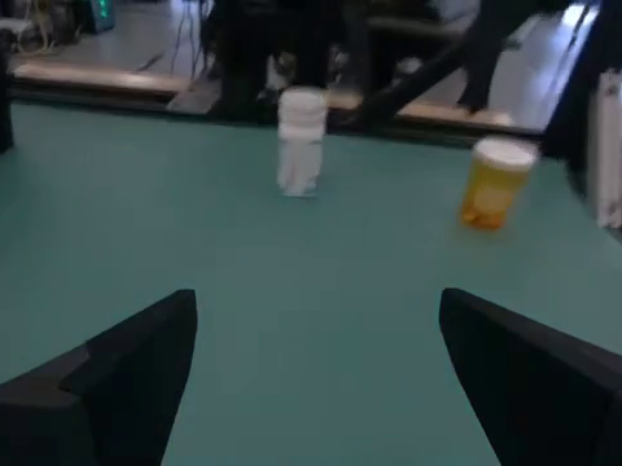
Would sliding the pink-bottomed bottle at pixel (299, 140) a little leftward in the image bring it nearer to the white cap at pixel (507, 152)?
no
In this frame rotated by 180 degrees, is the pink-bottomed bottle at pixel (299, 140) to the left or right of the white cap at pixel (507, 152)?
right
